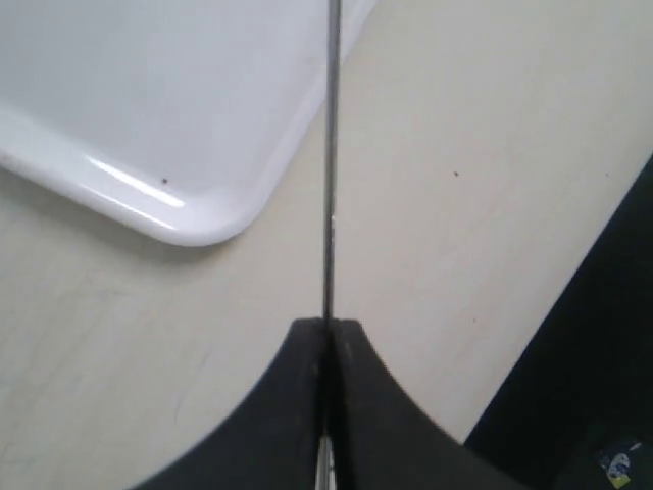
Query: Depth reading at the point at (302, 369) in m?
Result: 0.091 meters
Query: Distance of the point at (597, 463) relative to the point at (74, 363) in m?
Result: 0.282 meters
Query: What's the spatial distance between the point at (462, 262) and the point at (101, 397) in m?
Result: 0.172 meters
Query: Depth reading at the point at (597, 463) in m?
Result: 0.289 meters
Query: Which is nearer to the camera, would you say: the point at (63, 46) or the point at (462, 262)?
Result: the point at (63, 46)
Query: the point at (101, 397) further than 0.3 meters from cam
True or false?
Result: false
